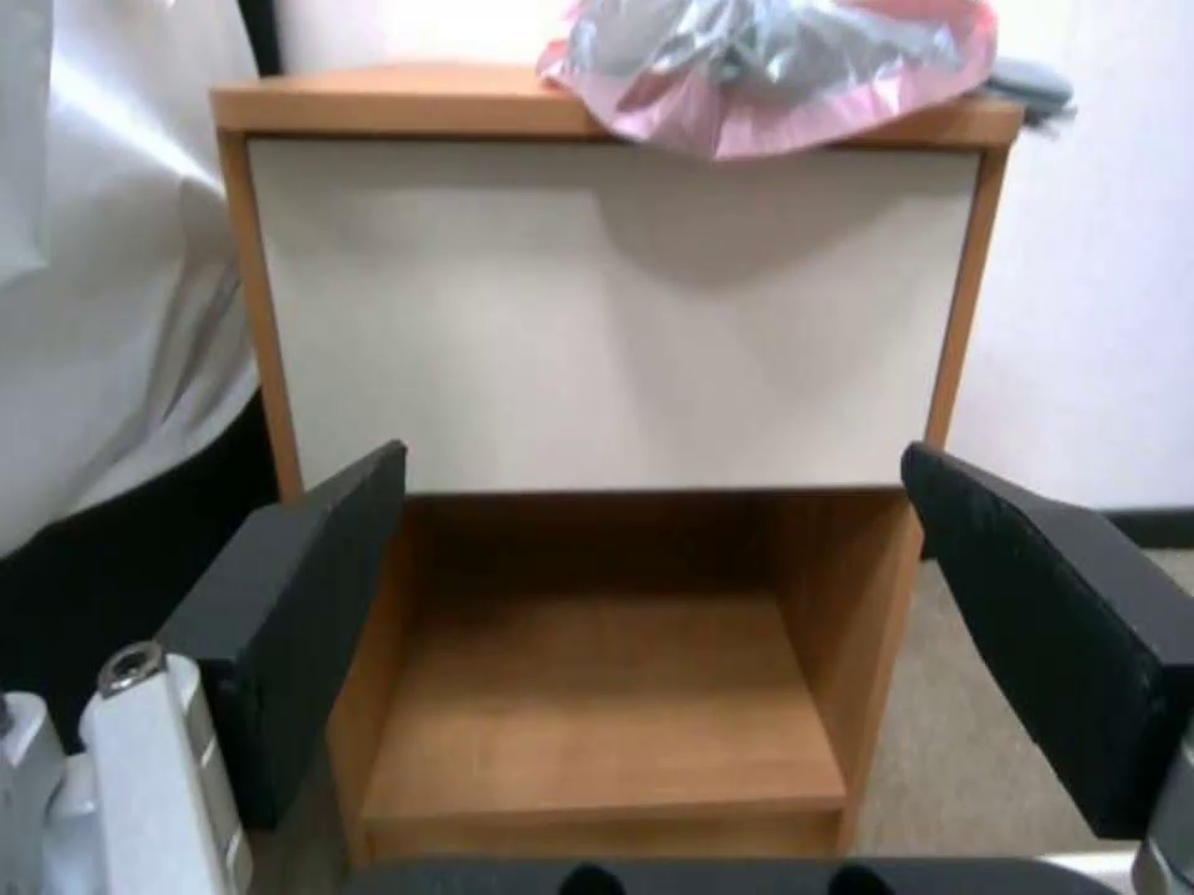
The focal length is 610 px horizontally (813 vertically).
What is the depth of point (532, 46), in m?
0.561
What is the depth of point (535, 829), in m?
0.459
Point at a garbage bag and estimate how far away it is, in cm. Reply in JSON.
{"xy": [771, 62], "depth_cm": 23.7}
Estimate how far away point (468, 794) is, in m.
0.457
